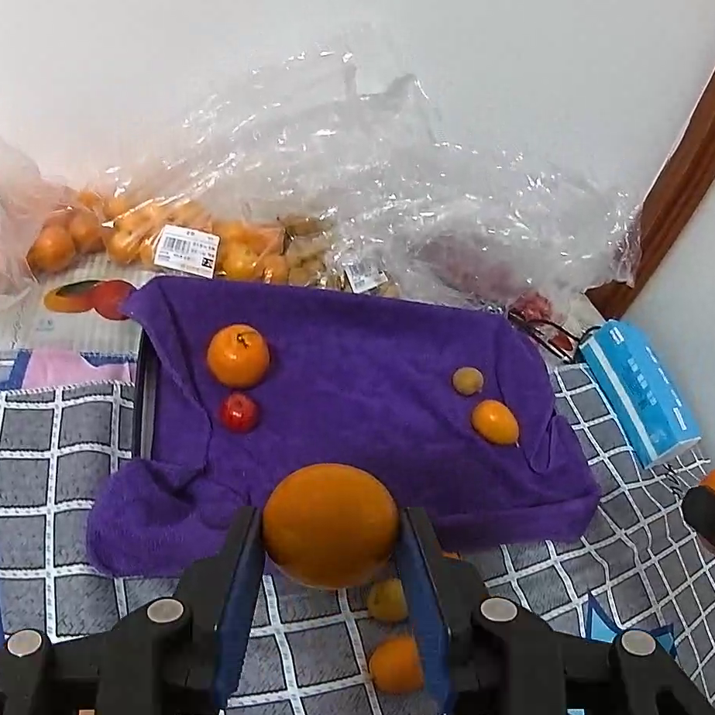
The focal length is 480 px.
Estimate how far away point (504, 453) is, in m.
0.365
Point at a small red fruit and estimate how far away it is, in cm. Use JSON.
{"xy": [241, 411], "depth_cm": 29.9}
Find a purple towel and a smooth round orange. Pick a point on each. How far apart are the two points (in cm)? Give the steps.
Purple towel: at (357, 387), depth ~ 36.7 cm
Smooth round orange: at (331, 520), depth ~ 10.5 cm
Offset across the image ~ 4.2 cm
Depth offset = 36.7 - 10.5 = 26.2 cm
Total distance = sqrt(offset across the image**2 + depth offset**2) = sqrt(4.2**2 + 26.2**2) = 26.5 cm
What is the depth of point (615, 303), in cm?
67.7
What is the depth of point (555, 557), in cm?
31.7
